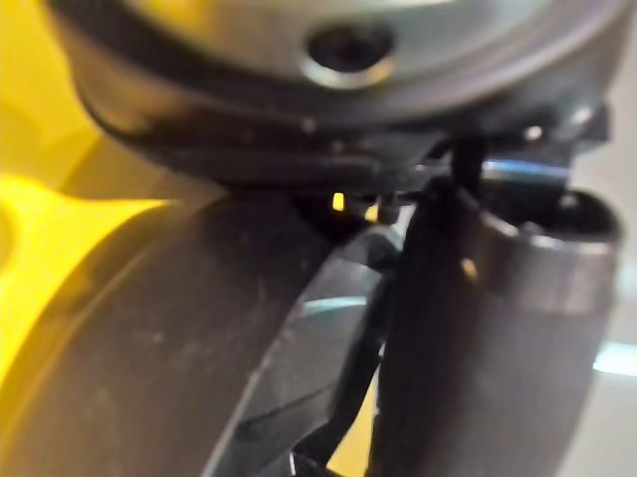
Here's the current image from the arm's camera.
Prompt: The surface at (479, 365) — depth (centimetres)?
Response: 4.2 cm.

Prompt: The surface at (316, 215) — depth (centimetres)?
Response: 8.1 cm.

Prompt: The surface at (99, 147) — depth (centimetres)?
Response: 8.0 cm.

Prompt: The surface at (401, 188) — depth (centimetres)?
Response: 6.5 cm.

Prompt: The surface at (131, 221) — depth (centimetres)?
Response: 8.1 cm.

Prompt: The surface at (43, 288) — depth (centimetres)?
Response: 7.2 cm.

